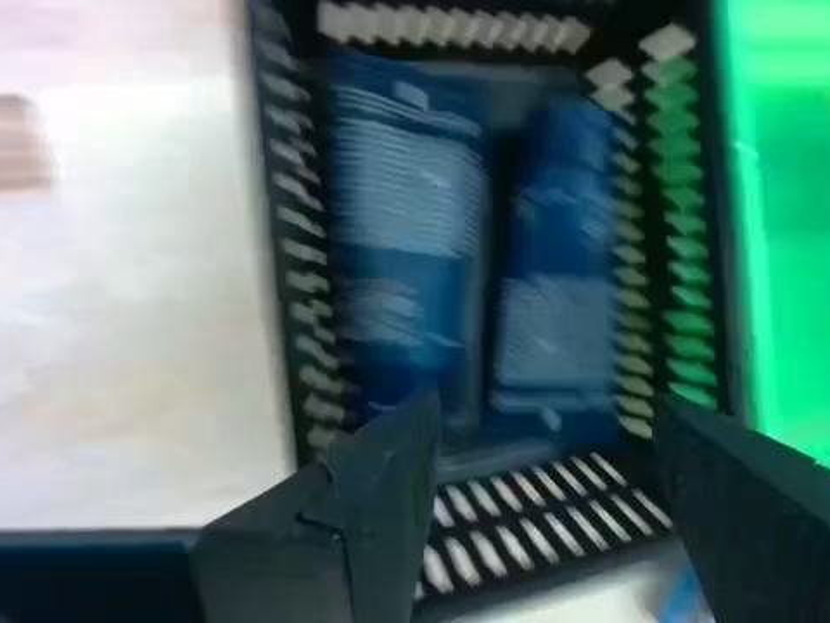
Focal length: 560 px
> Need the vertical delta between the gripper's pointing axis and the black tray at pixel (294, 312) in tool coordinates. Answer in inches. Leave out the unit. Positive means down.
-0.7
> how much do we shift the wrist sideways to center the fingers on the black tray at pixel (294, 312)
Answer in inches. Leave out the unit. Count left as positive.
2.0
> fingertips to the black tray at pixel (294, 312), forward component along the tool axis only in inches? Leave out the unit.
0.3
